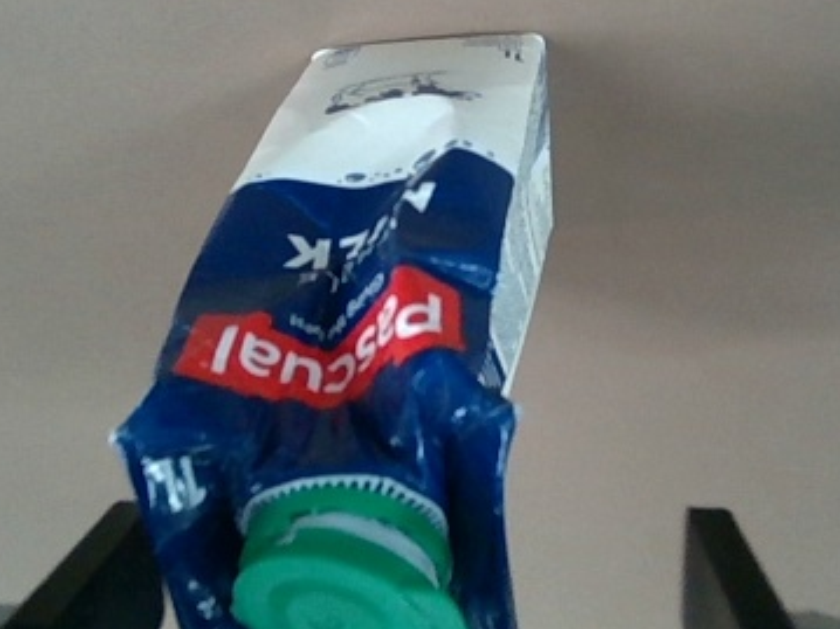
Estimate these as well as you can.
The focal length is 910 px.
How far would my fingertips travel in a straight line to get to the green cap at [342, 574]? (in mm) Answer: 47 millimetres.
